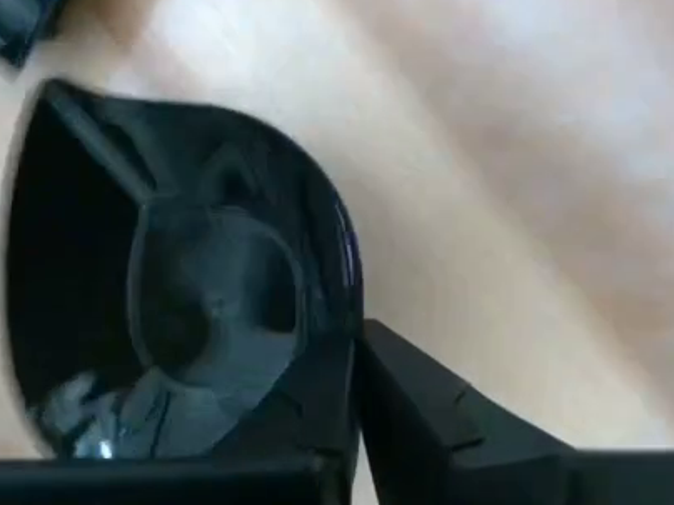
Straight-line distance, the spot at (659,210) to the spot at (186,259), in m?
0.101 meters
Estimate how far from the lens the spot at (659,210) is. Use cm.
Estimated at 11.3 centimeters.
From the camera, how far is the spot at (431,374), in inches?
I'd estimate 3.2 inches.
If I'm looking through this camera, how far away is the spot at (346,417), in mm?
Looks like 68 millimeters.
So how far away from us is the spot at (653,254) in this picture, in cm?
Depth: 11.4 centimeters.
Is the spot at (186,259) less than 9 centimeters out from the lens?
no
